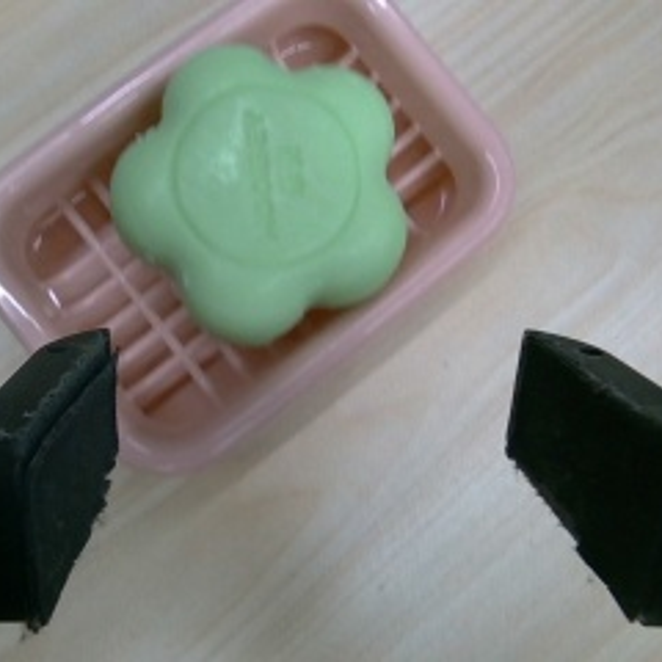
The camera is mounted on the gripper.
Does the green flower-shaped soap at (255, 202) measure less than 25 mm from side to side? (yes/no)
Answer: no
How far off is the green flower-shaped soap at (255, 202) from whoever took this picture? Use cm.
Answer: 12.3 cm
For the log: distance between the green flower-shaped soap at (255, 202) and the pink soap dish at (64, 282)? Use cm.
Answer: 6.2 cm
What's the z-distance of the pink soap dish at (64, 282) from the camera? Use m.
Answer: 0.156 m
